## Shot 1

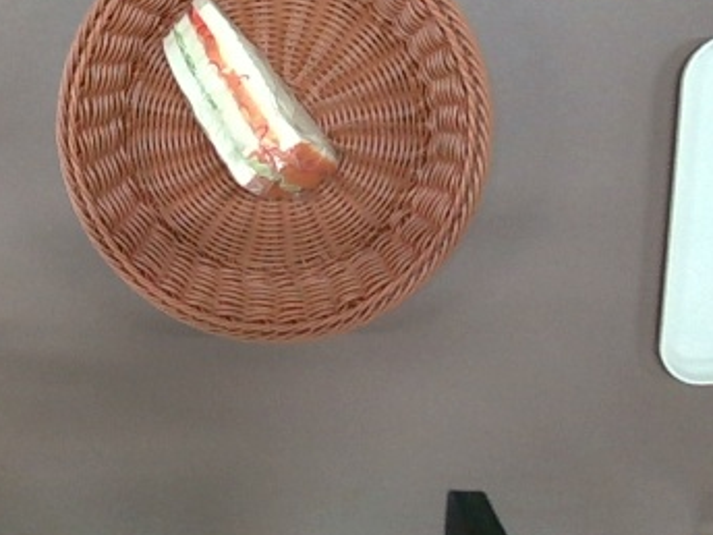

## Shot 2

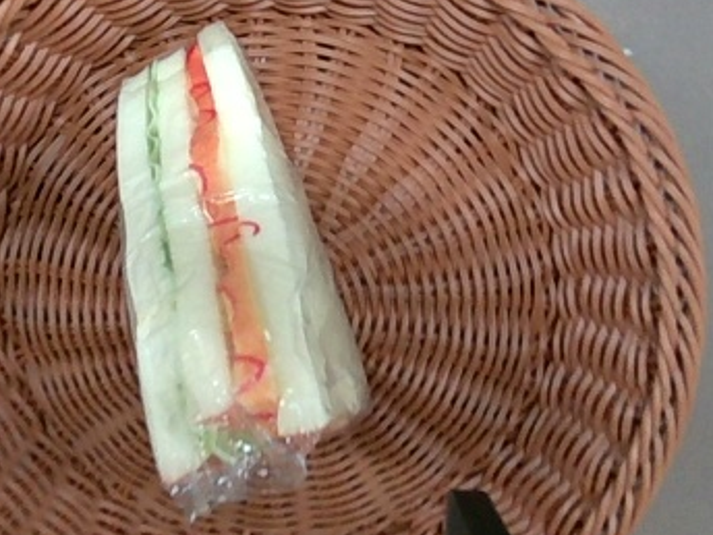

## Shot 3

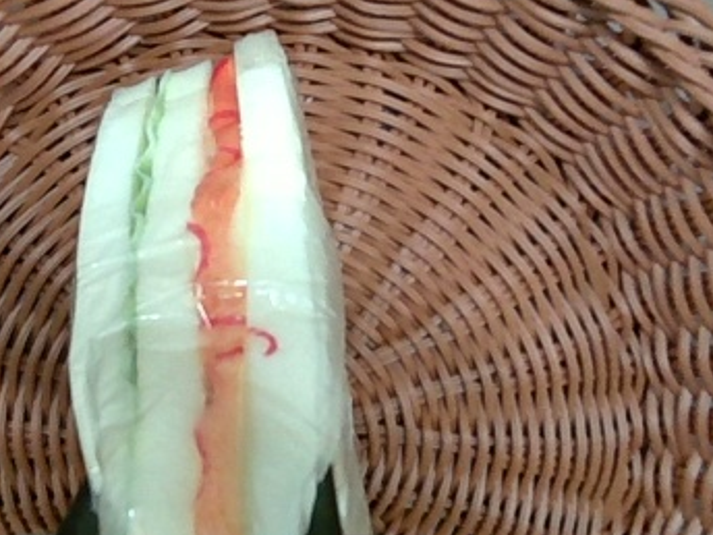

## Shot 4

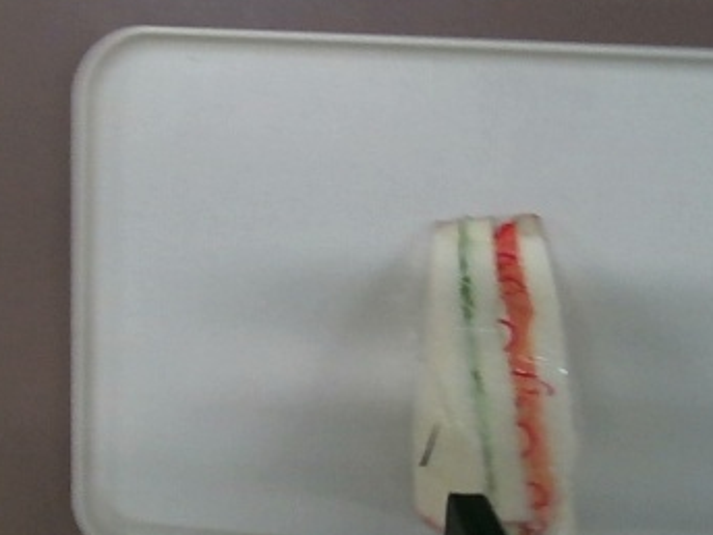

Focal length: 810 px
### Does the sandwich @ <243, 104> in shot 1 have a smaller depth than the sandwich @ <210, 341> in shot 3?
no

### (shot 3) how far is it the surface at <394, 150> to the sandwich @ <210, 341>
0.094 meters

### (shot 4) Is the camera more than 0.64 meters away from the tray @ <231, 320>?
no

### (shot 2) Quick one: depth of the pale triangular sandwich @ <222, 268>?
0.220 meters

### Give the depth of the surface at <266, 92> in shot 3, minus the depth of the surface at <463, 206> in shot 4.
-0.192 meters

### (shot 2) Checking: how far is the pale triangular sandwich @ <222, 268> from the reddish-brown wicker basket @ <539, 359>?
0.153 meters

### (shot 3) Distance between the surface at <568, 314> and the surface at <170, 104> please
0.124 meters

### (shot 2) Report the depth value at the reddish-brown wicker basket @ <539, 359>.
0.323 meters

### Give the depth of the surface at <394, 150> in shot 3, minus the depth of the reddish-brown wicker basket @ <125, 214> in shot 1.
-0.348 meters

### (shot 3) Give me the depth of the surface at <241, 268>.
0.157 meters

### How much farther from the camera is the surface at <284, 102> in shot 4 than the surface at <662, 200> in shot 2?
0.101 meters

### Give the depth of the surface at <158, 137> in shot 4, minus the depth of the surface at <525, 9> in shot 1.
-0.209 meters

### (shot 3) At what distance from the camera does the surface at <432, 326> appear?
0.229 meters

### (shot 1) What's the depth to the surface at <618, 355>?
0.657 meters

